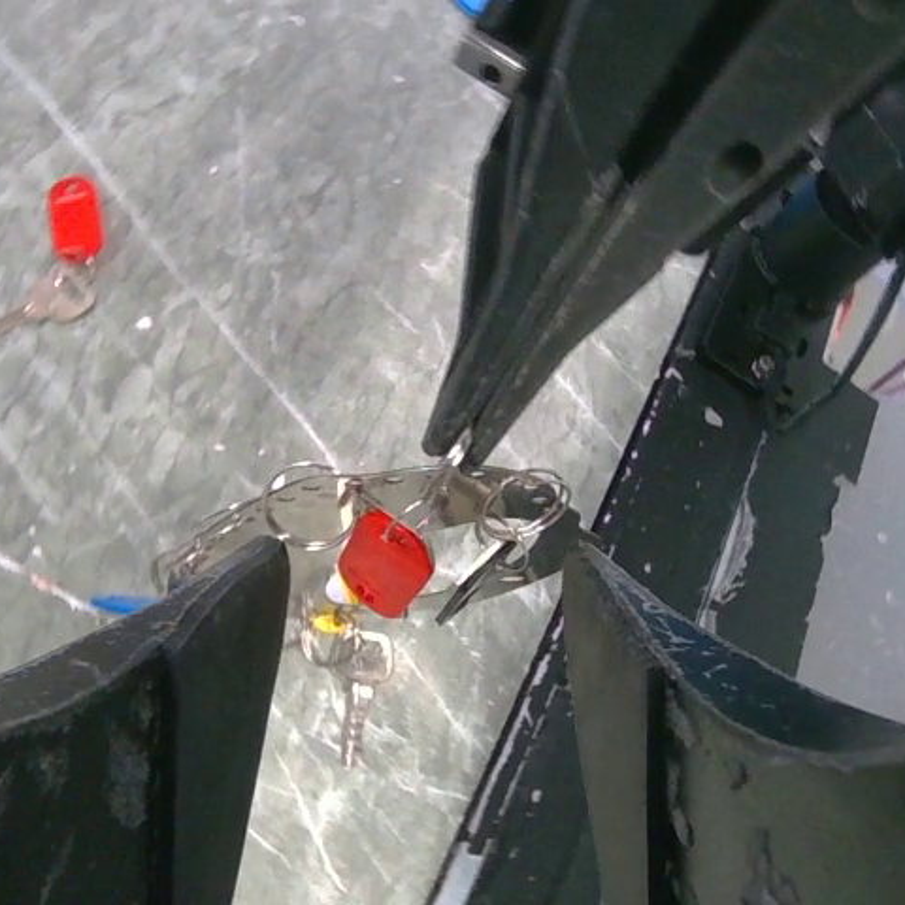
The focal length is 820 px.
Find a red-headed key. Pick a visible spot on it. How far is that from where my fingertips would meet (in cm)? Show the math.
Where the fingertips would meet: pixel (422, 553), depth ≈ 14.9 cm
Red-headed key: pixel (385, 562), depth ≈ 19.1 cm
Ahead = object depth - fingertip depth = 19.1 - 14.9 = 4.2 cm
Right of the fingertips ≈ -1.0 cm
Down from the fingertips ≈ 0.7 cm
Straight-line distance = √(ahead² + right² + down²) = √(4.2² + (-1.0)² + 0.7²) = 4.4 cm
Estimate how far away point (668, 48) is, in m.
0.131
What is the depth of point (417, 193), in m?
0.442
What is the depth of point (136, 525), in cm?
32.5
